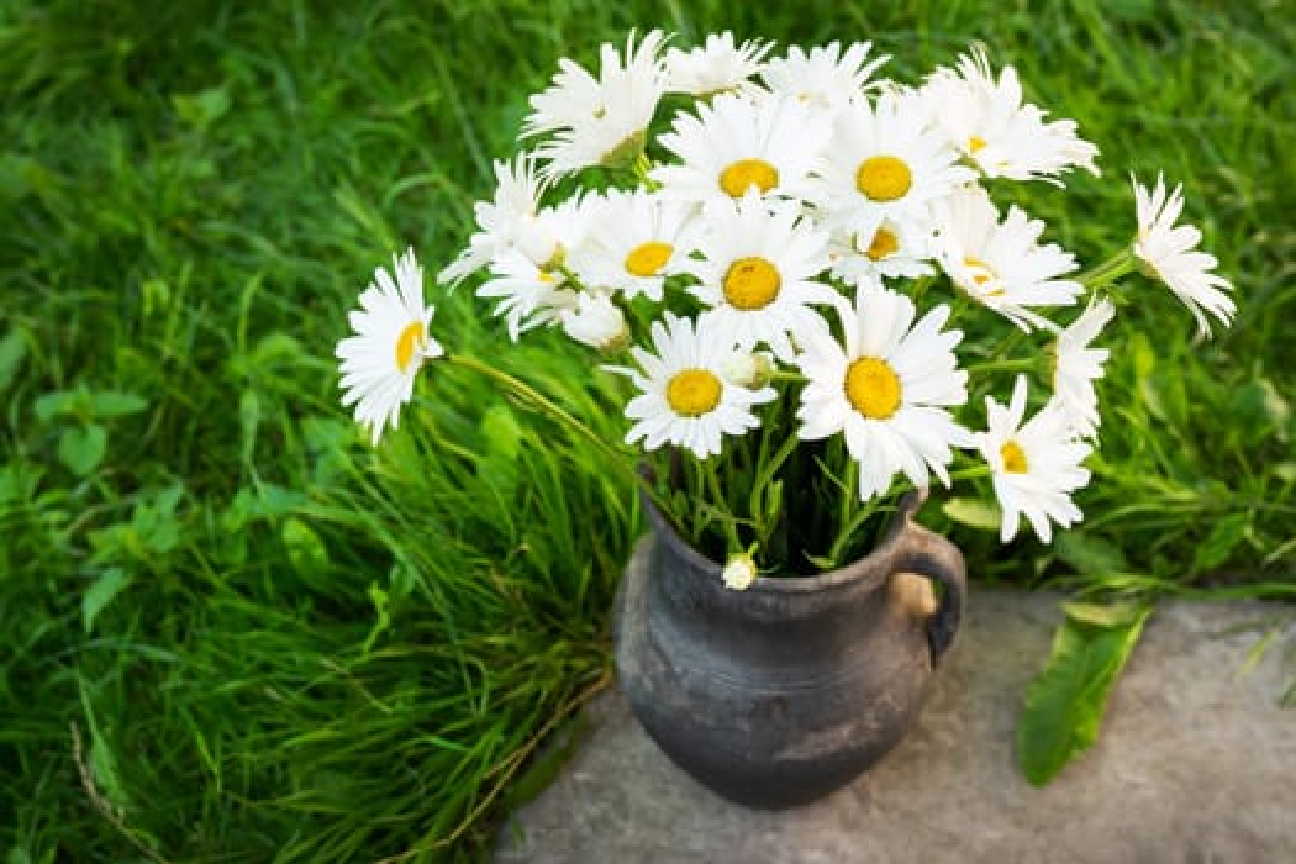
Looking at this photo, is the broad green leaf on stone at <1075, 687> or the white daisy flower at <887, 391> farther from where the picture was taken?

The broad green leaf on stone

Looking at this photo, is the bouquet of daisies or the dark ceramic pottery farther from where the picture was taken?

The dark ceramic pottery

Looking at this photo, is the spot at <1279, 233> or the green flower stem at <561, 418> farther from where the picture was taken?

The spot at <1279, 233>

Looking at this photo, is the jug handle or the spot at <216, 327> farther from where the picture was taken?

The spot at <216, 327>

How far from the camera would you say the spot at <1119, 435> is?

1141 millimetres

